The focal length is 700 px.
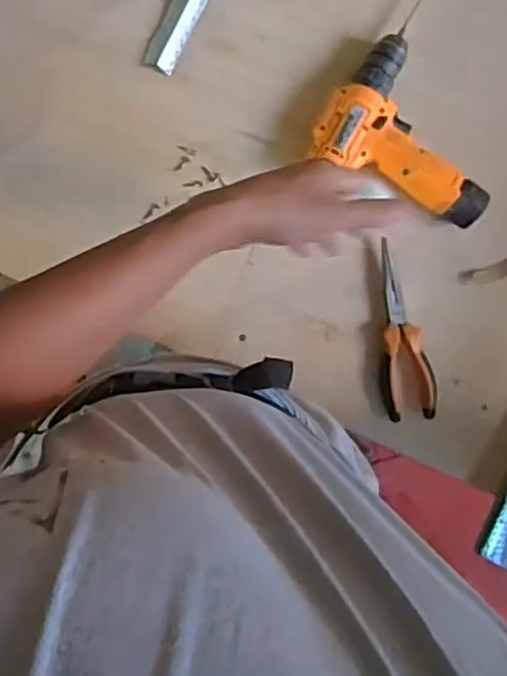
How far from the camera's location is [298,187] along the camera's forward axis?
0.542m

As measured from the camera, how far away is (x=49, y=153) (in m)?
0.795

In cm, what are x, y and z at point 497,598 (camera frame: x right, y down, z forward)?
(46.8, 49.9, 157.6)

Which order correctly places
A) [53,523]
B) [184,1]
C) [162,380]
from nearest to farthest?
[53,523]
[162,380]
[184,1]

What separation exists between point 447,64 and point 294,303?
0.337m

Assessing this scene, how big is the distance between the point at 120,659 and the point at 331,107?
672mm

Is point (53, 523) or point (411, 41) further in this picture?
point (411, 41)

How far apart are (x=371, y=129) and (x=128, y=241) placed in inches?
15.61

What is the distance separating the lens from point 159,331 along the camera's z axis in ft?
2.584

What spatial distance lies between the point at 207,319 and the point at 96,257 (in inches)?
13.02

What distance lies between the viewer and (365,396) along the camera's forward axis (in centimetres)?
83.2

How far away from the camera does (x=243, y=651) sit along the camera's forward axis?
25.6cm

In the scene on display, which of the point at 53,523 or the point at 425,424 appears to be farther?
the point at 425,424

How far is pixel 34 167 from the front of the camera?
2.604ft

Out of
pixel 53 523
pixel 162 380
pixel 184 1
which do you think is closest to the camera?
pixel 53 523

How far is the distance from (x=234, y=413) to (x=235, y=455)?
6.2cm

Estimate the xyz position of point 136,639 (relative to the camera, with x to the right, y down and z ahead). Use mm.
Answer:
(-39, 95, 241)

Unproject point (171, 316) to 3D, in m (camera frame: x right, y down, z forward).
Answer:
(-0.094, -0.027, 0.792)

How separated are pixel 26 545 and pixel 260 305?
0.585 metres

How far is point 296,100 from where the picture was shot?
2.620 feet

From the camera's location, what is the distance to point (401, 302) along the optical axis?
2.692 feet

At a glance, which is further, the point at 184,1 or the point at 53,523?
the point at 184,1

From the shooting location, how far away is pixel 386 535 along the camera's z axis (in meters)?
0.395
